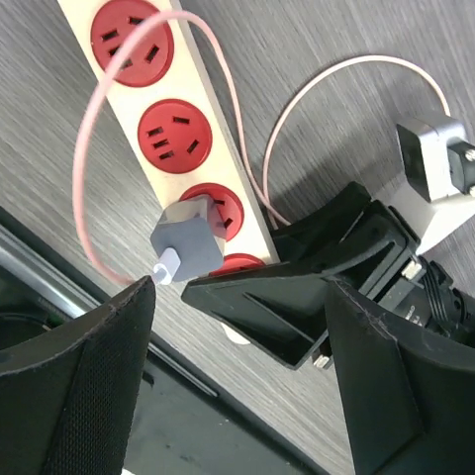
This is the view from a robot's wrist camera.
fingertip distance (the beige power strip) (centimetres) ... 9.3
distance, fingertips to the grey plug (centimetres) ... 4.1
